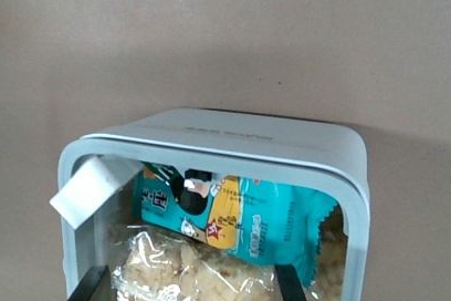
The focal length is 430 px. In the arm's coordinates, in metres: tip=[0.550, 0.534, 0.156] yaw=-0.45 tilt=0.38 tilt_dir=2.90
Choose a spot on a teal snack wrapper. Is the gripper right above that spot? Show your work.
Teal snack wrapper: pixel (262, 220)
Spot straight below the gripper: (227, 238)
Gap right in the picture ≈ 0.017 m
Gap up in the picture ≈ 0.011 m
Picture right, in the arm's axes = (cos(yaw), sin(yaw)) = (cos(-0.45), sin(-0.45)) = (0.900, -0.435)
Picture up, in the arm's axes = (-sin(yaw), cos(yaw)) = (0.435, 0.900)
Move = gap right * picture right + gap up * picture up = 0.017 * (0.900, -0.435) + 0.011 * (0.435, 0.900) = (0.020, 0.003) m
Target = tip + move = (0.550, 0.534) + (0.020, 0.003) = (0.570, 0.537) m
Distance to move = sqrt(0.020^2 + 0.003^2) = 0.02022 m
Lined up (within 0.02 m)? 0.02022 >= 0.02, so no
